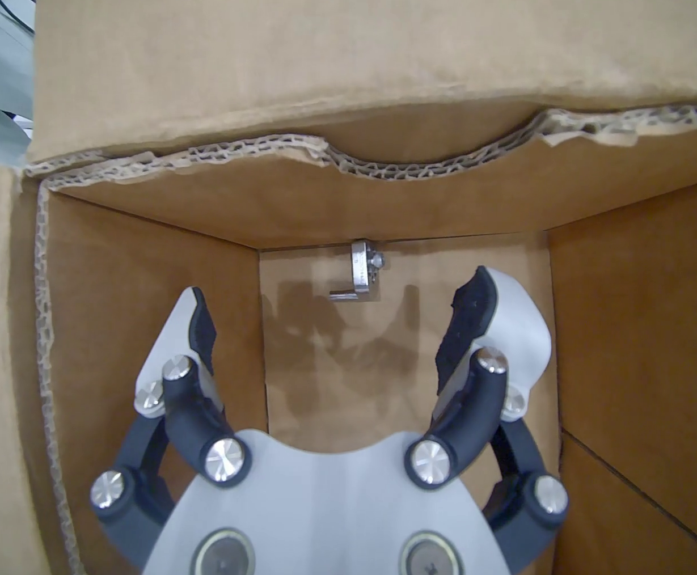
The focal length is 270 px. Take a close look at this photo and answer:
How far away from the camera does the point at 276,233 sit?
15.8 cm

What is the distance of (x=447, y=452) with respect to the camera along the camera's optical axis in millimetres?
60

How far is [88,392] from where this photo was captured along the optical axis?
9.0cm

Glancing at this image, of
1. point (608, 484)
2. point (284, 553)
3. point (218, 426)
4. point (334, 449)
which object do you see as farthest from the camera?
point (334, 449)

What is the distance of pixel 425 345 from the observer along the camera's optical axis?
205mm

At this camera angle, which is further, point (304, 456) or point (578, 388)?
point (578, 388)

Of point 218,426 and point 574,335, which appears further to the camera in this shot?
point 574,335

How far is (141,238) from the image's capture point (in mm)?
110

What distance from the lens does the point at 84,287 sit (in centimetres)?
8.9

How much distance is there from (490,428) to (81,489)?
13.5 cm

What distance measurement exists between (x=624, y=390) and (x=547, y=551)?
0.161 metres

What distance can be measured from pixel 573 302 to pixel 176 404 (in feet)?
0.717

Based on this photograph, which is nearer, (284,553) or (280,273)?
(284,553)

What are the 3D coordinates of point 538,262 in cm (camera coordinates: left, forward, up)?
(-13.6, 19.4, 1.7)

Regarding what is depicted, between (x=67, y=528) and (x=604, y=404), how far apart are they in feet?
0.812

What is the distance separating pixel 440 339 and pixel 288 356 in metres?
0.118

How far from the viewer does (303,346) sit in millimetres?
216

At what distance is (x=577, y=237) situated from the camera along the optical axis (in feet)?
0.539

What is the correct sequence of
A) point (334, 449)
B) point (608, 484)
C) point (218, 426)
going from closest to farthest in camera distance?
1. point (218, 426)
2. point (608, 484)
3. point (334, 449)

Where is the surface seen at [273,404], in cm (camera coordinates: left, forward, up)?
(6.2, 22.1, -9.6)

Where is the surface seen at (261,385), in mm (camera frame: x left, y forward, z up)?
(70, 215, -78)

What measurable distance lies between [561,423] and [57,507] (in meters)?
0.273

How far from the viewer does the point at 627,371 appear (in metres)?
0.131
